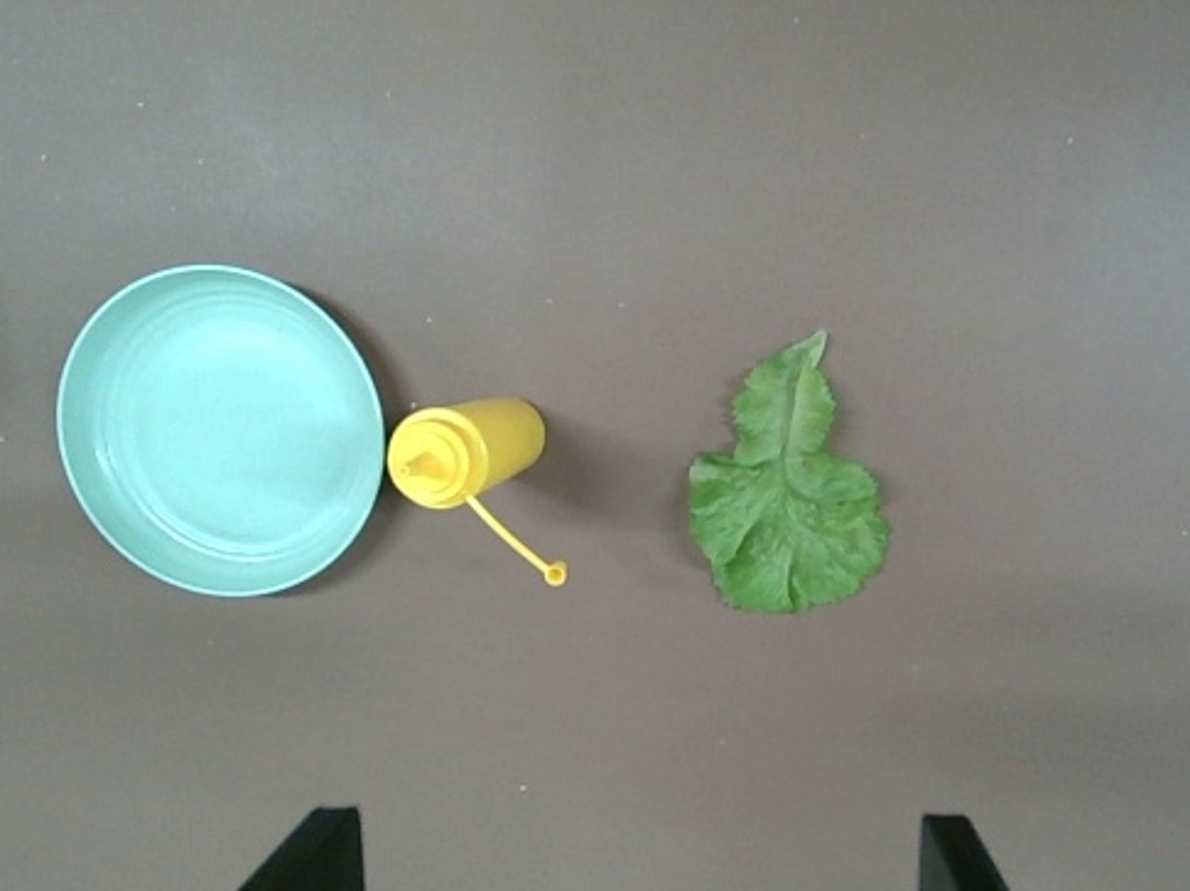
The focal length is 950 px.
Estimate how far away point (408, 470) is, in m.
0.428
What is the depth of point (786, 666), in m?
0.600
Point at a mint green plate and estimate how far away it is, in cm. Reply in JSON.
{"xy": [219, 401], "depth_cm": 57.8}
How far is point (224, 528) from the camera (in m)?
0.590
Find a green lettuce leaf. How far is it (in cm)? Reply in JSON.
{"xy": [791, 528], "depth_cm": 57.7}
